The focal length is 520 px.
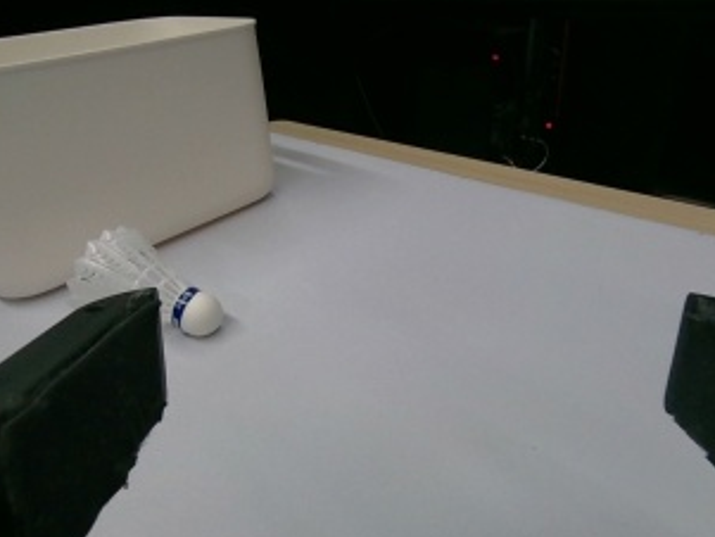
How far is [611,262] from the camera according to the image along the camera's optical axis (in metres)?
0.335

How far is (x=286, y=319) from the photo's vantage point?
31.6 cm

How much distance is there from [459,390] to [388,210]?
20.9 centimetres

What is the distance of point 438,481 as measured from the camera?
8.34 inches

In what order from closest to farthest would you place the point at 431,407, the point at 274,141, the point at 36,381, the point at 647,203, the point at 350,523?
the point at 36,381, the point at 350,523, the point at 431,407, the point at 647,203, the point at 274,141

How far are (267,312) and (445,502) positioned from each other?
0.538 feet

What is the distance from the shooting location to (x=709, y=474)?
20.1cm

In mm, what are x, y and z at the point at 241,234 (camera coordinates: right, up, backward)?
(-94, 28, -418)

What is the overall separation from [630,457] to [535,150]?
58.43 inches

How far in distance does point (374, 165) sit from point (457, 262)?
0.203 m

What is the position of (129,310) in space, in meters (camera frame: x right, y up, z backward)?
(-0.036, -0.006, -0.081)

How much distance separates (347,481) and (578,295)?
181mm

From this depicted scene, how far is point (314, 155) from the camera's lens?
0.560 metres

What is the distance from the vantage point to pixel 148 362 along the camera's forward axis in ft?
0.276

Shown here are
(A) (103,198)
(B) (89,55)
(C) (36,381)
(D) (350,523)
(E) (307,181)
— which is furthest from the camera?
(E) (307,181)

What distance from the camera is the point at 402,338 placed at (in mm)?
290

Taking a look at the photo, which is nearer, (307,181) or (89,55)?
(89,55)

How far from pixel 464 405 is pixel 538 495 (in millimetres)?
53

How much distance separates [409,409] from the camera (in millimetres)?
246

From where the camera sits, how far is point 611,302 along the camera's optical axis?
0.301 meters

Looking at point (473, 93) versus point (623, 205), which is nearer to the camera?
point (623, 205)

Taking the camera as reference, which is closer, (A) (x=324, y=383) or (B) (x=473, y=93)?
(A) (x=324, y=383)

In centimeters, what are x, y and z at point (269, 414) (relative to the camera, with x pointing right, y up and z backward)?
(-4.3, -7.1, -25.1)
